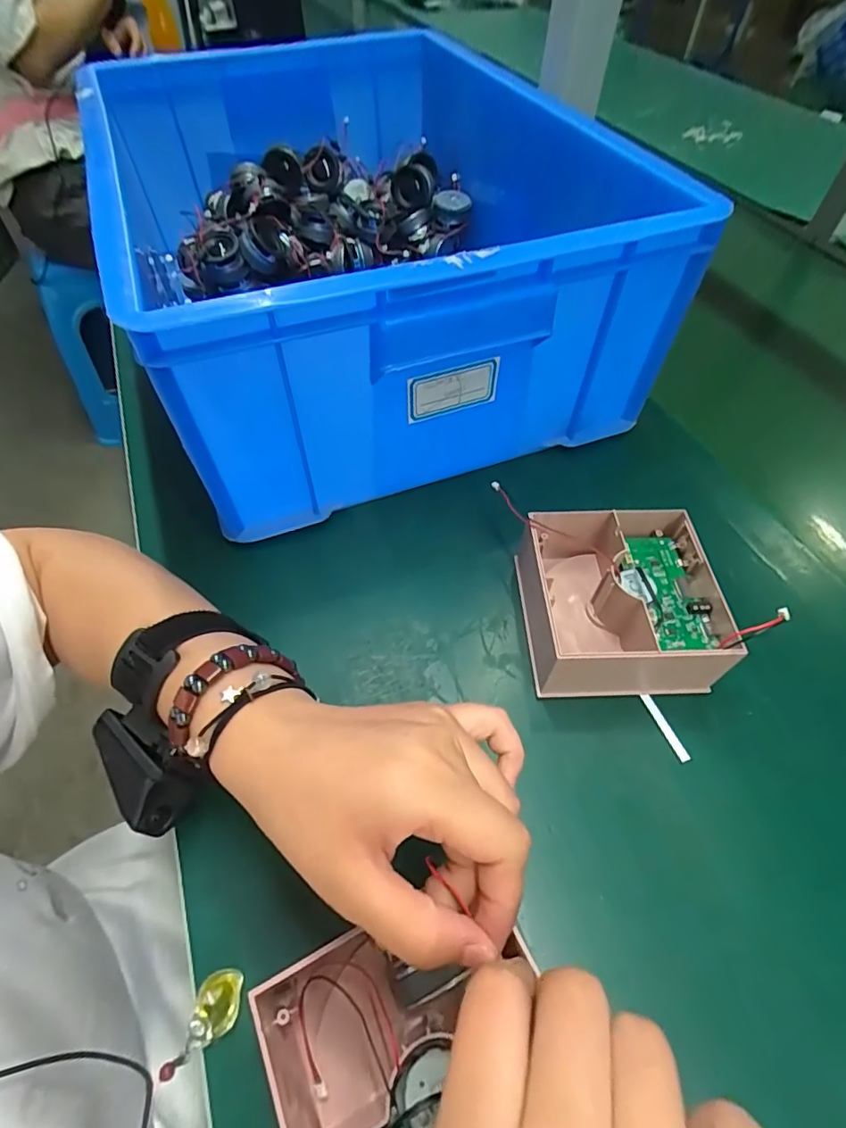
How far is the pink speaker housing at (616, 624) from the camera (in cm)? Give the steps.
Edge pixels: (523, 621), (735, 621)
Real span ≈ 13.0 cm
Span in the image = 735 - 523 = 212 px
Focal length ≈ 520 px
Distance = focal length * real span / span in the image = 520 * 13.0 / 212 = 31.9 cm
